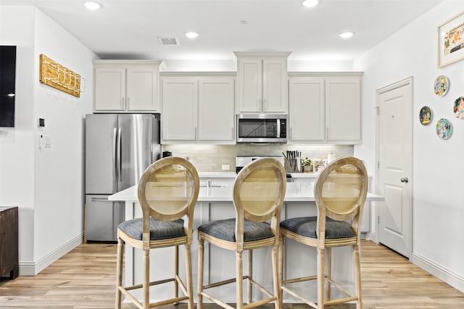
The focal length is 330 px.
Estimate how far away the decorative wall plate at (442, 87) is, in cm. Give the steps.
Endpoints: (442, 75), (442, 96)
True size ≈ 20.4 cm
Apparent size = 96 − 75 = 21 px
Distance = focal length × true size ÷ apparent size = 330 × 20.4 ÷ 21 = 320.6 cm
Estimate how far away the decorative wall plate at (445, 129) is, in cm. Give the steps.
Endpoints: (444, 118), (444, 140)
True size ≈ 20.2 cm
Apparent size = 140 − 118 = 22 px
Distance = focal length × true size ÷ apparent size = 330 × 20.2 ÷ 22 = 303.0 cm
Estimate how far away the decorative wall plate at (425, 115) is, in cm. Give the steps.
Endpoints: (425, 105), (425, 125)
True size ≈ 20.0 cm
Apparent size = 125 − 105 = 20 px
Distance = focal length × true size ÷ apparent size = 330 × 20.0 ÷ 20 = 330.0 cm
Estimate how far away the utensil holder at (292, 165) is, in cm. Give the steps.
Endpoints: (284, 165), (302, 166)
True size ≈ 27.0 cm
Apparent size = √((302 − 284)² + (166 − 165)²) = 18 px
Distance = focal length × true size ÷ apparent size = 330 × 27.0 ÷ 18 = 495.0 cm
